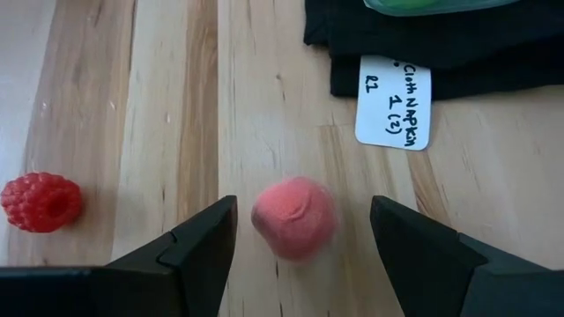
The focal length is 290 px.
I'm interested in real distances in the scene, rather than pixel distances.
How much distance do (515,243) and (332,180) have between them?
8.7 cm

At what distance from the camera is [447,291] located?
0.217 ft

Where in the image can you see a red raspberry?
(40,202)

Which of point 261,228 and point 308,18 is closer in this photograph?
point 261,228

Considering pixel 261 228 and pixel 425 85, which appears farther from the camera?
pixel 425 85

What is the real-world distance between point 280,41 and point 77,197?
12.2 centimetres

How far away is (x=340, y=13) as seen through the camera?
0.15m

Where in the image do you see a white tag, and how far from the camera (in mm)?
[394, 104], 139 mm

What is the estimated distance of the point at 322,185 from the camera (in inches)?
5.24

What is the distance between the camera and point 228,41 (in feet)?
0.51

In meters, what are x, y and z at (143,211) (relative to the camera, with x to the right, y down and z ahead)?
(-0.063, 0.023, 0.126)

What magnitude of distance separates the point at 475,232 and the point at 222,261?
0.374ft

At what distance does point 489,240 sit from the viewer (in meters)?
0.13

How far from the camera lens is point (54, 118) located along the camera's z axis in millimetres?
137

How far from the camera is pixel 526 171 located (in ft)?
0.45

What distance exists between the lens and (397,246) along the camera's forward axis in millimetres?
87

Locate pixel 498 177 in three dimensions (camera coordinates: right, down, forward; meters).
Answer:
(0.103, 0.008, 0.136)

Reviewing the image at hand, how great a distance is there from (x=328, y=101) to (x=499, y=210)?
0.10 meters

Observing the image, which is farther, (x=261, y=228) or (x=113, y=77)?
(x=113, y=77)
